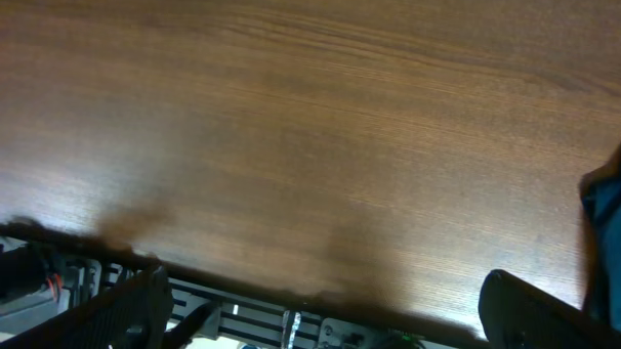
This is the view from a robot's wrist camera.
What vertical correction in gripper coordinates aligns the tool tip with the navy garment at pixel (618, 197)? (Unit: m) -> down 0.110
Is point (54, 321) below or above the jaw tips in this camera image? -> Below
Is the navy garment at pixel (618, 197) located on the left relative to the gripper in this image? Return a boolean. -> False
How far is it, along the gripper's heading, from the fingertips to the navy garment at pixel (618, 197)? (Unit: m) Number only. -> 0.240
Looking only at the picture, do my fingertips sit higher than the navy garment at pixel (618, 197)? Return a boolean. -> False
